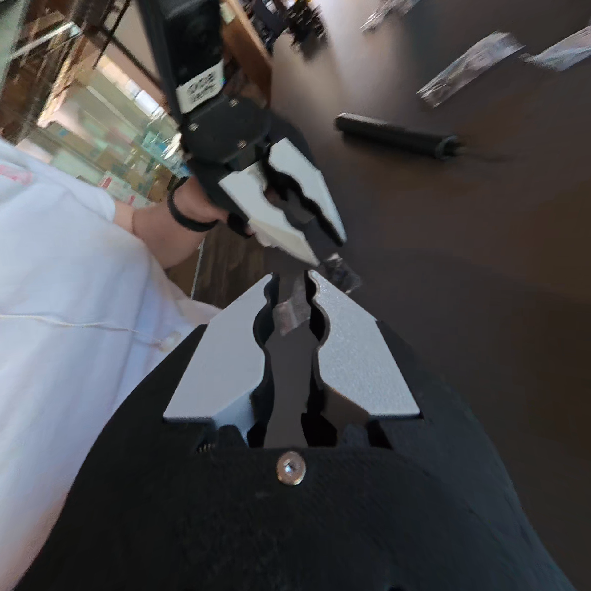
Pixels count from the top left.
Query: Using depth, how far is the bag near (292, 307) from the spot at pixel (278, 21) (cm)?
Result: 336.0
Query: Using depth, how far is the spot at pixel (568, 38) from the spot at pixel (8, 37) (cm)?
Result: 513.4
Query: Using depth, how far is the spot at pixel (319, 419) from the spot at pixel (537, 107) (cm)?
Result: 23.9
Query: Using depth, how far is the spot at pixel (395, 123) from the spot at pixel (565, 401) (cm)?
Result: 24.7
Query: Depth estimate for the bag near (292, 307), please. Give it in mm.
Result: 214
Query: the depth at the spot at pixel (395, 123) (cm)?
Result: 23.5
